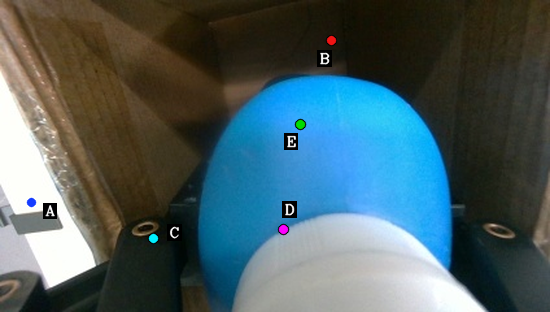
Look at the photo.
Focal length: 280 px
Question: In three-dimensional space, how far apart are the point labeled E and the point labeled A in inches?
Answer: 12.8

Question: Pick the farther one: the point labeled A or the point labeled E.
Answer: point labeled A

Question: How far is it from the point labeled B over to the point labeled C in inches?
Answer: 8.1

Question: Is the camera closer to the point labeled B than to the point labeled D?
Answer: no

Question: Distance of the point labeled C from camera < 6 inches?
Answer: yes

